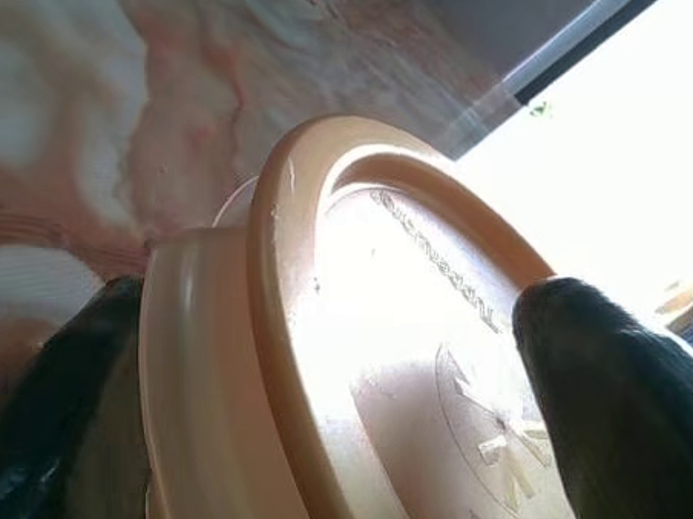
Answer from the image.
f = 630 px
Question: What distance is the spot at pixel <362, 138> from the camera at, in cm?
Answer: 15.2 cm.

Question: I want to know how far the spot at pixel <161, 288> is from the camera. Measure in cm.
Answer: 9.4 cm.

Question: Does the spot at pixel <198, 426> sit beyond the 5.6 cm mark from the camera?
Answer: Yes.

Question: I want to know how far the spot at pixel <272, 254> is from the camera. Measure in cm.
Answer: 9.3 cm.

